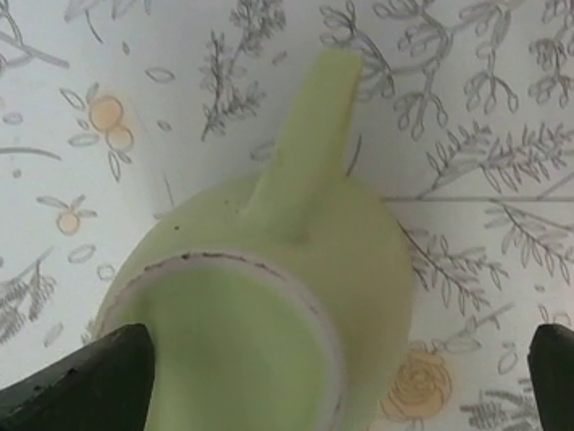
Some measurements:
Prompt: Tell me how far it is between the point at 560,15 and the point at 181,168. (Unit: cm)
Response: 13.7cm

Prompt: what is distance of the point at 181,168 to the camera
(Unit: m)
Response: 0.252m

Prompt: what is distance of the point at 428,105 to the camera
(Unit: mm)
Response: 233mm

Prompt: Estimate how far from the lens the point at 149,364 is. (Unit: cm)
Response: 14.6cm

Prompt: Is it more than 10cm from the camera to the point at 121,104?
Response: Yep

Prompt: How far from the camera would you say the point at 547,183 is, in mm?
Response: 228mm

